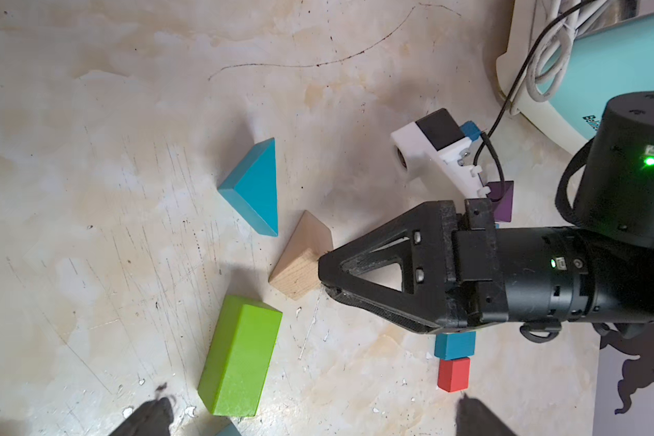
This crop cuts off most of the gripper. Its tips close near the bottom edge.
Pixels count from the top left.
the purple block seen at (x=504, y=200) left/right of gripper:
right
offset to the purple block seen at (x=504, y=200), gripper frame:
8.2 inches to the right, then 2.2 inches down, then 10.7 inches forward
